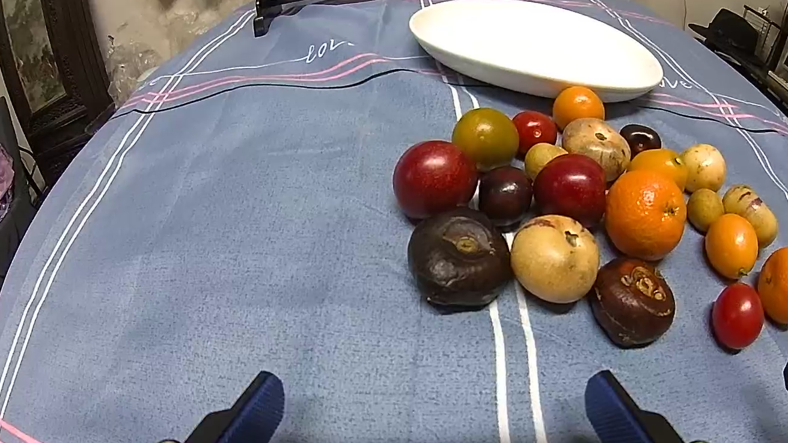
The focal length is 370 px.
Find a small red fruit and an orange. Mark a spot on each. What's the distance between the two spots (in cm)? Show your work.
Small red fruit: at (434, 178), depth: about 16.4 cm
Orange: at (645, 216), depth: about 15.1 cm
Difference across the image: about 10.0 cm
Depth difference = 16.4 - 15.1 = 1.3 cm
Distance = sqrt(difference across the image^2 + depth difference^2) = sqrt(10.0^2 + 1.3^2) = 10.1 cm
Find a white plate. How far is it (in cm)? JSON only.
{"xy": [515, 45], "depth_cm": 33.3}
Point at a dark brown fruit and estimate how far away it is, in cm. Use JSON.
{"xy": [632, 302], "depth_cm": 13.8}
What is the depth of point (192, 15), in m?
0.873
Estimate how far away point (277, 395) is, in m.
0.104
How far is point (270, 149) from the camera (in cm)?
22.8
